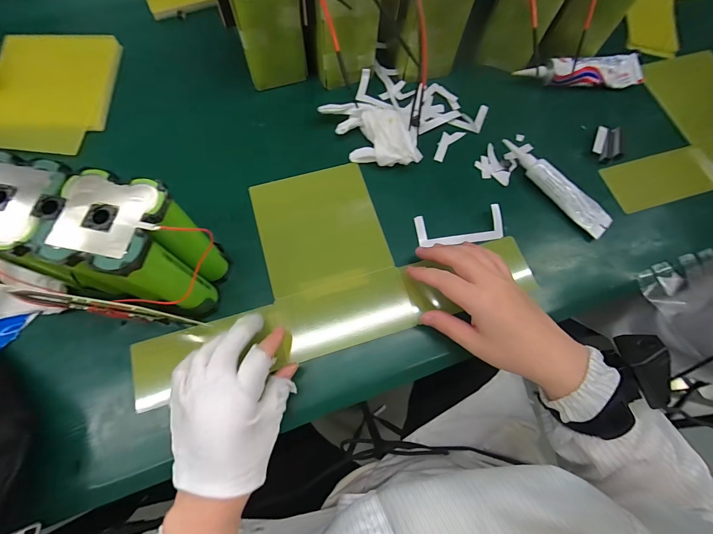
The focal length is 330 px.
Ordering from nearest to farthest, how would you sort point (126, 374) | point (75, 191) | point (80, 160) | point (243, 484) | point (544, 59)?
point (75, 191) < point (243, 484) < point (126, 374) < point (80, 160) < point (544, 59)

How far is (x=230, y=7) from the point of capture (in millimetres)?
331

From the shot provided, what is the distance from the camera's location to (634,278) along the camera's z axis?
343 millimetres

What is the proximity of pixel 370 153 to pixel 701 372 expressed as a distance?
0.622 metres

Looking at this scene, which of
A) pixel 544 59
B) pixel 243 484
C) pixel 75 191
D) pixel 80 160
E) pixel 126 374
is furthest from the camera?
pixel 544 59

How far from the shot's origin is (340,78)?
1.369 ft

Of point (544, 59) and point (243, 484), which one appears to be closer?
point (243, 484)

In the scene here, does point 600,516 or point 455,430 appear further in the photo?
point 455,430

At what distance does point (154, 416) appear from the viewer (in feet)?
0.971

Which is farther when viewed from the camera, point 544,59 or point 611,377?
point 544,59

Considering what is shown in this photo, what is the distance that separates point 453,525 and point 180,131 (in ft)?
1.612

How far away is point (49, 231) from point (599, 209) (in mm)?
494

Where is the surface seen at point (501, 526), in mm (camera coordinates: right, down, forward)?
(101, 181, 225)

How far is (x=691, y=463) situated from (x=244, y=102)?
58.2cm

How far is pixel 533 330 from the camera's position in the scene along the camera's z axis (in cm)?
27.0

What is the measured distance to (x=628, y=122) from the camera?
1.383 ft

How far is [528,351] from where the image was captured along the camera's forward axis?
26.8 centimetres

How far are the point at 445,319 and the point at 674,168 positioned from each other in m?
0.392

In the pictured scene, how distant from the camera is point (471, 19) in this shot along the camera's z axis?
406 millimetres

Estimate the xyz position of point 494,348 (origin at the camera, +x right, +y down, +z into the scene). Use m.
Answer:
(0.118, 0.070, 0.278)

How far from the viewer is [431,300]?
0.333m

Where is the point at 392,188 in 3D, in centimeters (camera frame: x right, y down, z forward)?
(4.3, -9.2, 38.3)

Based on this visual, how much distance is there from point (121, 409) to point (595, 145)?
58.8 centimetres
